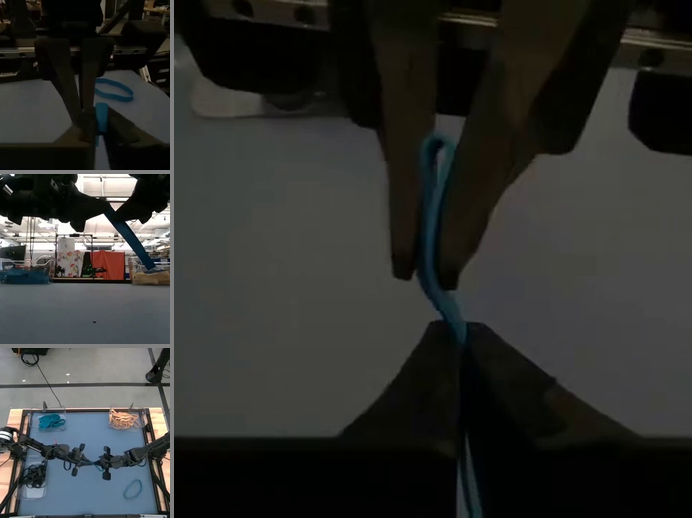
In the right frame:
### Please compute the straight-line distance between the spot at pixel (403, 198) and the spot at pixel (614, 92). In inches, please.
approx. 16.1 inches

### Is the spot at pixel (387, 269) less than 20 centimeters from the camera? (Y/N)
N

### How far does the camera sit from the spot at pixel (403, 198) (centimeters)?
approx. 10.0 centimeters

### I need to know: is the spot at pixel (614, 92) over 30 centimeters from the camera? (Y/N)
Y

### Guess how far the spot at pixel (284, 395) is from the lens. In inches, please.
approx. 9.5 inches

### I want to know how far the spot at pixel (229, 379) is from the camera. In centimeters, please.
approx. 24.5 centimeters

